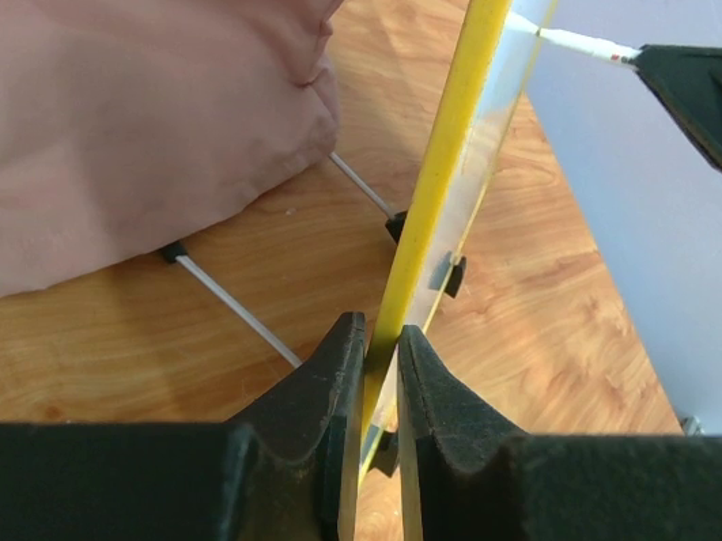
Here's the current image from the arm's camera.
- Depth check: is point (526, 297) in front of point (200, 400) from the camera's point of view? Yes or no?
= No
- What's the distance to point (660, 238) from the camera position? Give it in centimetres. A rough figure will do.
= 75
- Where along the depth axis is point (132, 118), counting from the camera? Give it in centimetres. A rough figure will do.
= 26
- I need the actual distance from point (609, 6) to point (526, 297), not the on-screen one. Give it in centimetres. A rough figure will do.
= 46
